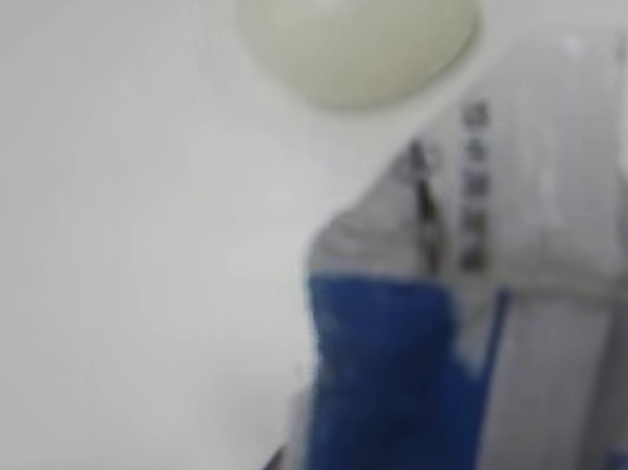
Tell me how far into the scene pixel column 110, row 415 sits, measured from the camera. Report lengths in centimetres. 23.9
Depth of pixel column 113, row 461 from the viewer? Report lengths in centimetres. 23.8
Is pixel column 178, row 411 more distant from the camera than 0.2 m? yep
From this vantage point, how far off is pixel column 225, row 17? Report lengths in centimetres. 24.5
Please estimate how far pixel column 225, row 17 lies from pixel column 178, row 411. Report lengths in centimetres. 10.3
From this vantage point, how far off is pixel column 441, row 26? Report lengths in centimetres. 23.7
